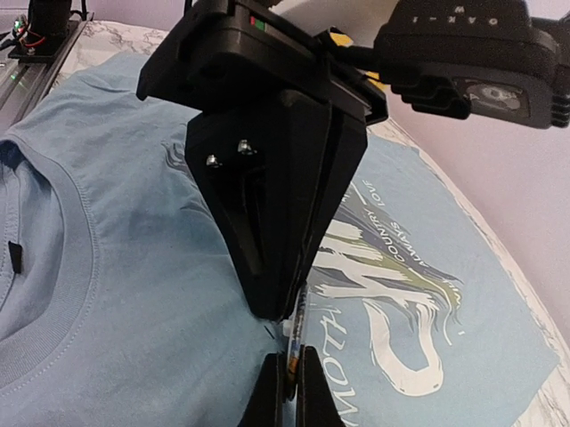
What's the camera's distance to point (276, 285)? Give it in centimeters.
roughly 11.0 centimeters

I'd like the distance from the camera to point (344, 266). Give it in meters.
roughly 0.247 meters

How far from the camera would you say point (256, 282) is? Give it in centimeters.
roughly 11.7 centimeters

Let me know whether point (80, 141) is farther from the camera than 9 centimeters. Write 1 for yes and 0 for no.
1

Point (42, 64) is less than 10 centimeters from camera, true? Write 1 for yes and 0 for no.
0

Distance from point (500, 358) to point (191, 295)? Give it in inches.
roughly 12.8 inches

